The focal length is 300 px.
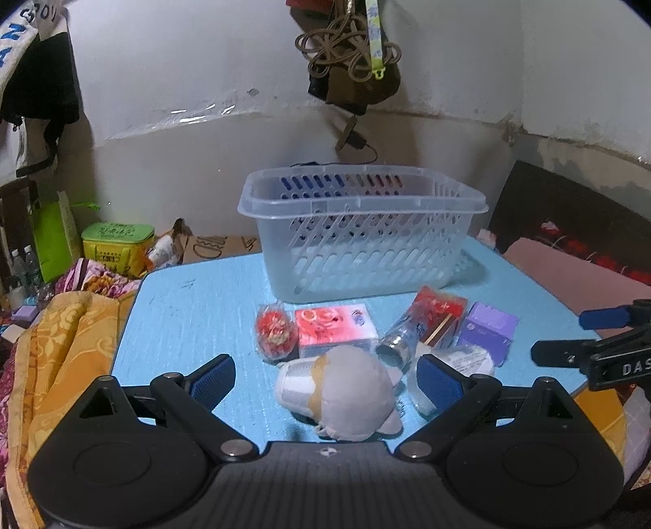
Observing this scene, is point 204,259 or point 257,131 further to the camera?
point 204,259

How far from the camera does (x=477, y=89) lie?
3.058ft

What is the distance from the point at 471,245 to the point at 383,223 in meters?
0.285

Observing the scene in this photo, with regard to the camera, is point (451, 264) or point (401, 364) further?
point (451, 264)

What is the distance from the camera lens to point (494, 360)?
0.846 feet

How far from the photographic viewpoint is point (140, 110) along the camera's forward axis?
2.475 ft

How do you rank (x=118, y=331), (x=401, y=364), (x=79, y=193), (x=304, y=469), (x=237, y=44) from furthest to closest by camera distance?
(x=79, y=193), (x=237, y=44), (x=118, y=331), (x=401, y=364), (x=304, y=469)

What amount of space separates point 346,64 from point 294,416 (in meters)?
0.824

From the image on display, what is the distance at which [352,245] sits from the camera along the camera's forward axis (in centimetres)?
31.0

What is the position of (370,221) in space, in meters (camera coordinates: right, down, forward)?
(0.047, -0.066, 0.294)

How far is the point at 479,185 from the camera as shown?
1.175 meters

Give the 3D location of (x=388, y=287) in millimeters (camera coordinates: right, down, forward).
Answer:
(78, -1, 357)

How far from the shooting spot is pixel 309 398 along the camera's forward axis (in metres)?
0.191

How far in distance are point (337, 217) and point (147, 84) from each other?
96.3cm

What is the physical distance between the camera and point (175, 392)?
0.083 metres

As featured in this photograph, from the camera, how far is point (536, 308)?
341mm

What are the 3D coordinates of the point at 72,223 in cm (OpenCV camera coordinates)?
(-88.5, -22.6, 77.2)

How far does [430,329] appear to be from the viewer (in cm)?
25.5

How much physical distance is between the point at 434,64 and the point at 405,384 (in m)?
1.177

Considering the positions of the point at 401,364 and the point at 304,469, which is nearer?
the point at 304,469

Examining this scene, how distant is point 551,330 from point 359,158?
903 millimetres

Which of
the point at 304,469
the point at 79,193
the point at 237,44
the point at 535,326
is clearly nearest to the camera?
the point at 304,469

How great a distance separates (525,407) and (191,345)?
29.5 cm
